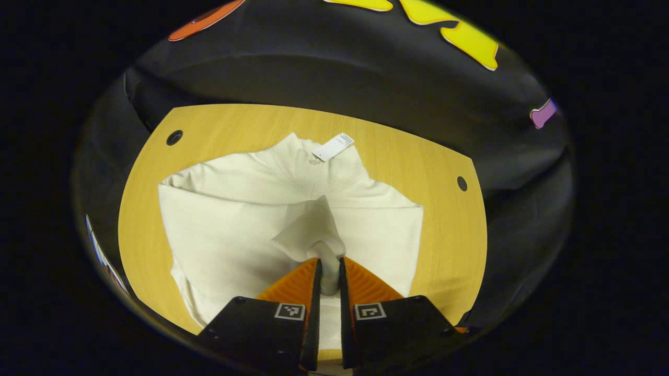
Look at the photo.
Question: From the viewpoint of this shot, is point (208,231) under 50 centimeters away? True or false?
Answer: true

